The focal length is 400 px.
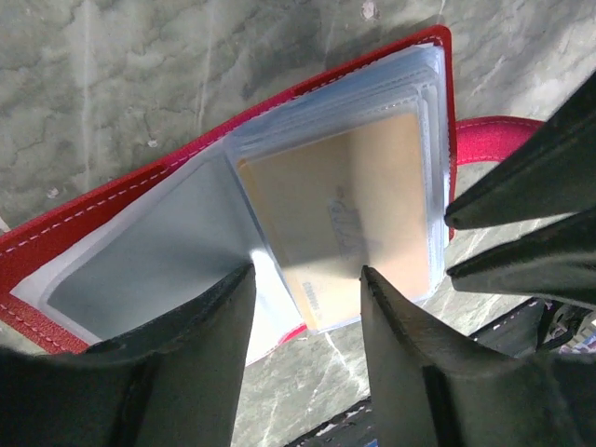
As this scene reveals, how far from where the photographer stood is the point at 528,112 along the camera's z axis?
0.578 ft

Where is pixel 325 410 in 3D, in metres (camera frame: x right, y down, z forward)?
(0.017, 0.113, 0.242)

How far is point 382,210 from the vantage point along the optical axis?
136 mm

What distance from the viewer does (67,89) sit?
0.100 meters

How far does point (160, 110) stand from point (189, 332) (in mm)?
61

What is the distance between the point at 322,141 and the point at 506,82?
0.097m

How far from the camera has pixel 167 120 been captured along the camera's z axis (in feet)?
0.371

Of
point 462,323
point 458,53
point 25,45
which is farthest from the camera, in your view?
point 462,323

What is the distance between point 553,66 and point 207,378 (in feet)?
0.605

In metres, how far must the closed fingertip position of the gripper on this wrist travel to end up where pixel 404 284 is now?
0.041

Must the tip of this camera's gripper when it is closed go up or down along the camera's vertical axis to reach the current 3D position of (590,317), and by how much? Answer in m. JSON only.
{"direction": "down", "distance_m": 0.066}

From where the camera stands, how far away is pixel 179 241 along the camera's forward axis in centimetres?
12.9

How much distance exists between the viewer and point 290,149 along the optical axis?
0.116 metres

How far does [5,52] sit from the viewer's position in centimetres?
9.1

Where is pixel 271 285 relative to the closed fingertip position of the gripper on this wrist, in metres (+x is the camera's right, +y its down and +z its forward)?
(-0.013, 0.005, 0.003)

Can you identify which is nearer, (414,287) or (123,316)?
(123,316)

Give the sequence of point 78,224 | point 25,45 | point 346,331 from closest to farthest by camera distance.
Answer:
point 25,45
point 78,224
point 346,331

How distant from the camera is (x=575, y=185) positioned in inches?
4.46

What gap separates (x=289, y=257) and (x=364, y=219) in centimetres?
2.9

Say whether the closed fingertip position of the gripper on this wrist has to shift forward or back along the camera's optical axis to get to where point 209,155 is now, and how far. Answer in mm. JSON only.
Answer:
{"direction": "back", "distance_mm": 30}

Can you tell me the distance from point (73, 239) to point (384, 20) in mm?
113

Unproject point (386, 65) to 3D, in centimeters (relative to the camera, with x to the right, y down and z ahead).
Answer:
(2.7, -4.9, 12.2)

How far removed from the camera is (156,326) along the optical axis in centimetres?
9.0

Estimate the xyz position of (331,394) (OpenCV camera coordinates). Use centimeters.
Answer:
(2.0, 10.1, 23.5)

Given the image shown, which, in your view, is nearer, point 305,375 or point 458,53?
point 458,53

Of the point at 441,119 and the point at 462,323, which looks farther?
the point at 462,323

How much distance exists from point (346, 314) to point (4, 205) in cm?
11.8
